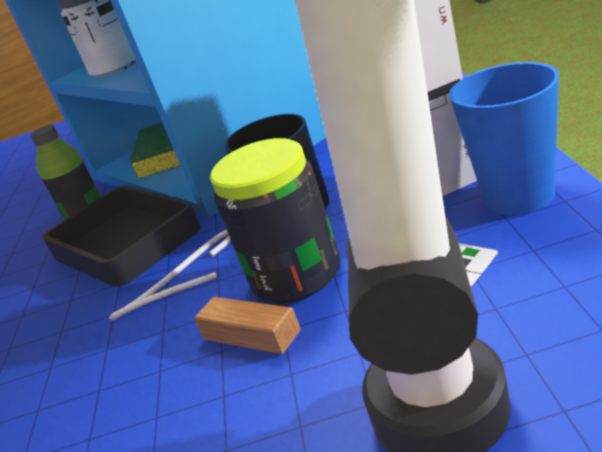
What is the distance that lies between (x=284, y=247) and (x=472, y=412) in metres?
0.22

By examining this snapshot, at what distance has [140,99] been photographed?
729mm

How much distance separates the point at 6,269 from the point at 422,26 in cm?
56.2

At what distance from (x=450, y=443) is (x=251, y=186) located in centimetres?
24.3

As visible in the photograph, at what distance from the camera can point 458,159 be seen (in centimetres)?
64.7

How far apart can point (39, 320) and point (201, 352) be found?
22.0 centimetres

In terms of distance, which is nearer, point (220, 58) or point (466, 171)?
point (466, 171)

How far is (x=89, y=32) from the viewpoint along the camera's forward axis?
0.80m

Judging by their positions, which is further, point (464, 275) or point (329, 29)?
point (464, 275)

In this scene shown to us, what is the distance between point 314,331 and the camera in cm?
54.0

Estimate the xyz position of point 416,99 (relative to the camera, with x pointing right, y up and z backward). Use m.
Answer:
(0.053, 0.058, -0.307)

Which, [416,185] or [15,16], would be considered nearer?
[416,185]

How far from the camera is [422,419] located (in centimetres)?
38.8

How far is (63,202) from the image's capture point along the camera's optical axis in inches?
32.34

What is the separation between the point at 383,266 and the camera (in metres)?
0.34

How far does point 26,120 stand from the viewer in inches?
119.60

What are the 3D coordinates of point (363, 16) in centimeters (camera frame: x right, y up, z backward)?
(2.6, 8.7, -27.9)
